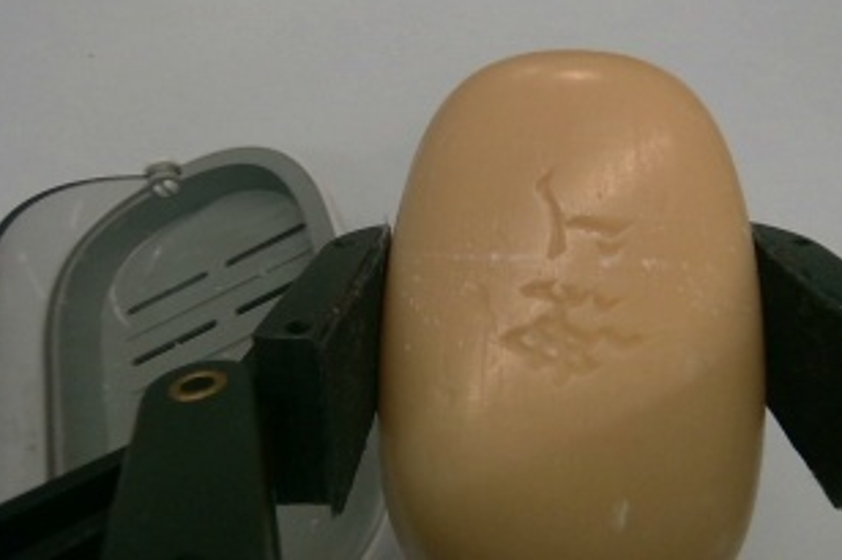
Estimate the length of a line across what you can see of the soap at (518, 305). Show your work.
Physical size: about 5.3 cm
Opposite edges: (386, 305), (758, 305)
Size in pixels = 758 - 386 = 372 px
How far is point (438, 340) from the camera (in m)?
0.079
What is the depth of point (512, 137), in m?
0.087
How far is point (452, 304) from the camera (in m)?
0.080
